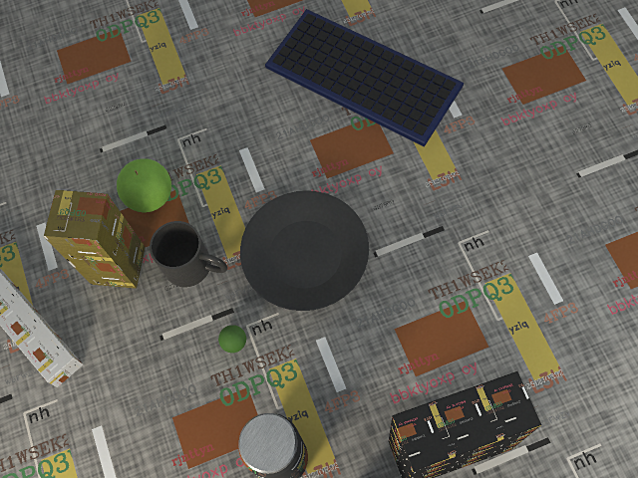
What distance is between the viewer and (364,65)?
129.6cm

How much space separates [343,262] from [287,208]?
12.1 cm

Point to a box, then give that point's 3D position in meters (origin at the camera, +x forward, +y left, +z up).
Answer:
(463, 428), at (0.881, -0.160, -0.211)

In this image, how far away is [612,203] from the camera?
1.195 metres

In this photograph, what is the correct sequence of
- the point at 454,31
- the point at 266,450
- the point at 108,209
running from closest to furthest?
the point at 266,450, the point at 108,209, the point at 454,31

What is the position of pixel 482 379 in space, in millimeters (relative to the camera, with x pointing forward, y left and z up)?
(1105, -229, -197)

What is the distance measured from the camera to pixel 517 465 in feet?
3.474

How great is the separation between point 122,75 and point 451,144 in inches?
22.17

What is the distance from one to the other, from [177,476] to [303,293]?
1.013ft

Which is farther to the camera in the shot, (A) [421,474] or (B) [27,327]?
(B) [27,327]

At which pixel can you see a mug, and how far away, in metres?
[179, 250], 1.203 metres

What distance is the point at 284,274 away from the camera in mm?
1178

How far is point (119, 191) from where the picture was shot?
118.9 cm

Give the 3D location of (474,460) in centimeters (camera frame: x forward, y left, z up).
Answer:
(101.7, -19.9, -28.5)

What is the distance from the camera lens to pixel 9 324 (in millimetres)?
1136

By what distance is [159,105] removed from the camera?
1310 millimetres

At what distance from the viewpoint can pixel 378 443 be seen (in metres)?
1.081

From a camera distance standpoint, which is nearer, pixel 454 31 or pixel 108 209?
pixel 108 209

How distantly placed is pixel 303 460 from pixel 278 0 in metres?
0.789
